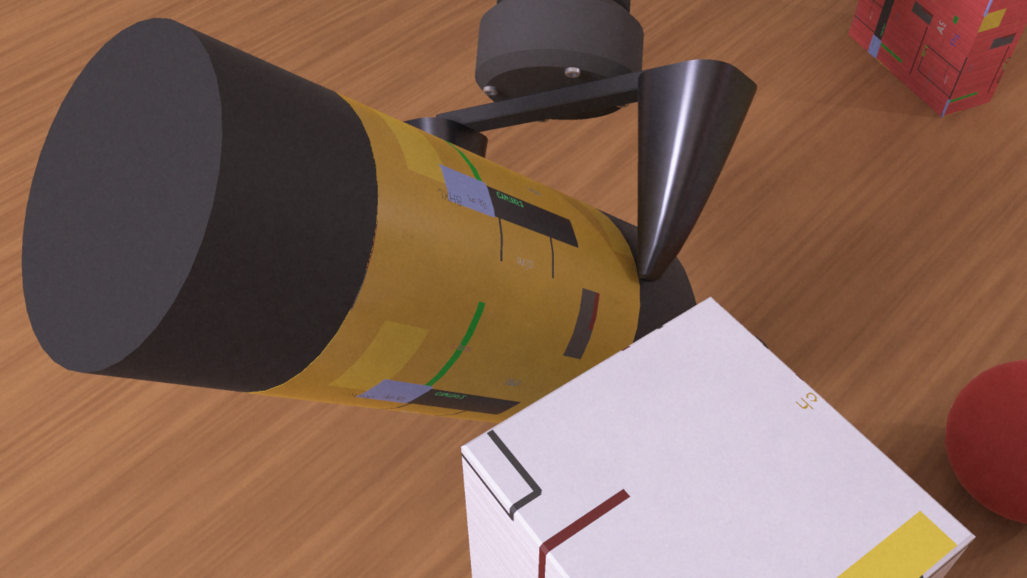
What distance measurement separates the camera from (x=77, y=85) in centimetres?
22.1

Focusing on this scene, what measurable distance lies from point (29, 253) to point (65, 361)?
0.035m

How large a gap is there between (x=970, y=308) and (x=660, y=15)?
0.933 ft

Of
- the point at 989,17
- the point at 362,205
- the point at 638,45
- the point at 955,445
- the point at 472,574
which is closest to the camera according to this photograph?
the point at 362,205

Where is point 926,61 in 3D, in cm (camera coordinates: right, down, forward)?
(24.5, -13.5, 57.3)

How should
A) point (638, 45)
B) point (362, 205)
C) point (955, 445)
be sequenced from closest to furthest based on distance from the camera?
point (362, 205) < point (638, 45) < point (955, 445)

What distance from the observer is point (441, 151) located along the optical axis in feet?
0.792

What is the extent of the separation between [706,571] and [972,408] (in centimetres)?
25.0

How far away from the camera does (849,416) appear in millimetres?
440

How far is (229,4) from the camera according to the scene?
2.154ft

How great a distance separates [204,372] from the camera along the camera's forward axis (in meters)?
0.202

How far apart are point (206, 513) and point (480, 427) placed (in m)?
0.123

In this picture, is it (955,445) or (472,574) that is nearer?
(472,574)

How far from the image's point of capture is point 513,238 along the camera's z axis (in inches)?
9.74

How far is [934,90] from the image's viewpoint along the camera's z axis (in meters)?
0.574

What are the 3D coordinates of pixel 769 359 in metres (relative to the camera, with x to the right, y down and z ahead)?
(0.058, 0.016, 0.219)

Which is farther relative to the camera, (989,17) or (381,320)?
(989,17)

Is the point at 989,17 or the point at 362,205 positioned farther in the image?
the point at 989,17

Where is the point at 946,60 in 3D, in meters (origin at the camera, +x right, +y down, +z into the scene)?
(0.250, -0.132, 0.558)

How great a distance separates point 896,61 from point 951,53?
1.83 inches

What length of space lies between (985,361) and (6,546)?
1.459 feet

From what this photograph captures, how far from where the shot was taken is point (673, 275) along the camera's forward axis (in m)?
0.317

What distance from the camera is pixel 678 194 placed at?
0.284 m
